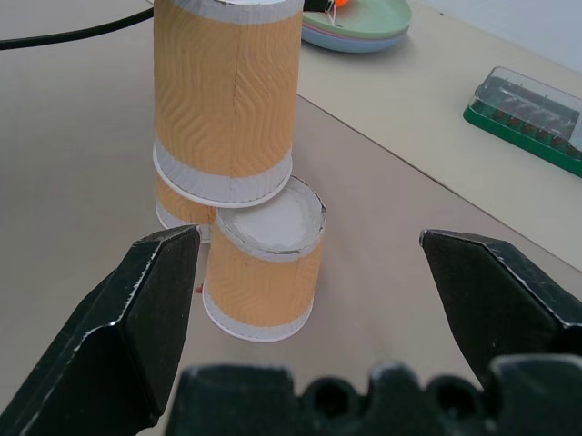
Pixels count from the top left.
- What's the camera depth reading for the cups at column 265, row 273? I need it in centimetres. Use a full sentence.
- The range from the camera to the cups at column 265, row 273 is 17.5 centimeters.
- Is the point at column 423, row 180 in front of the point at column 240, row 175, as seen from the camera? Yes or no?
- no
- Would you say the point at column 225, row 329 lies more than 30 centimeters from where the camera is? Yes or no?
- no
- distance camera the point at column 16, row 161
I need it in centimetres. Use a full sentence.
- The camera depth at the point at column 16, row 161 is 27.0 centimeters.
